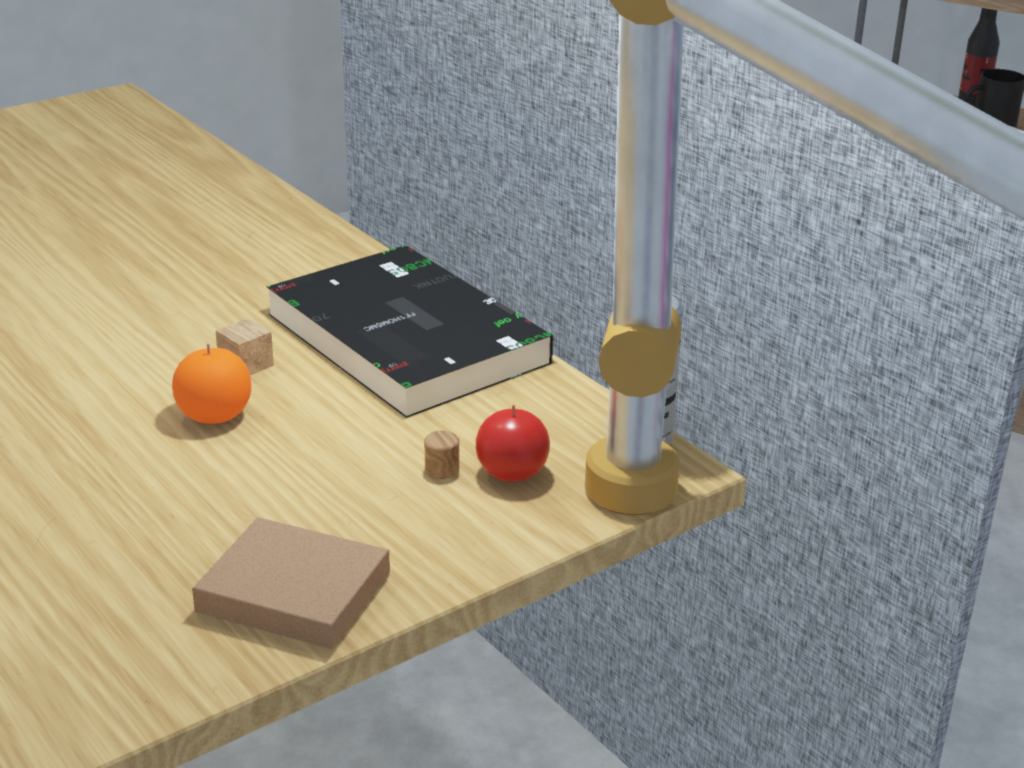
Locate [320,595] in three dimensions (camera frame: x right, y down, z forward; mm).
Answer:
(-136, 150, 1076)

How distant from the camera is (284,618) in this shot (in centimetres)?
106.2

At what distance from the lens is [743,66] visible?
63.09 inches

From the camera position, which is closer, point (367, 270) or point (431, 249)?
point (367, 270)

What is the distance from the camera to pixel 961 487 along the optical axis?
152.8 centimetres

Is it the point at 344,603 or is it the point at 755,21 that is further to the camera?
the point at 344,603

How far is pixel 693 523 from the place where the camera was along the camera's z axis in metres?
1.24

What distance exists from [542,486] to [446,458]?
8.2cm

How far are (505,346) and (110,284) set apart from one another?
440mm

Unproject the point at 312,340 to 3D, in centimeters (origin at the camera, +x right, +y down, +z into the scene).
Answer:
(-18.9, -4.1, 143.4)

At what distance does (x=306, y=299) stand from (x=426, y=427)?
0.22 meters

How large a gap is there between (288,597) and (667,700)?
1106 millimetres

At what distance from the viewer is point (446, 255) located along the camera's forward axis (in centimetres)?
220.3

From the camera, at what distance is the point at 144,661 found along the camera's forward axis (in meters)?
1.05

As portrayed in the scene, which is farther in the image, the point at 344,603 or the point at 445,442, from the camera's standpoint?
the point at 445,442

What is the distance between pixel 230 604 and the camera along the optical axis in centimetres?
107.5

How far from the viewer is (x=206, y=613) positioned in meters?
1.09
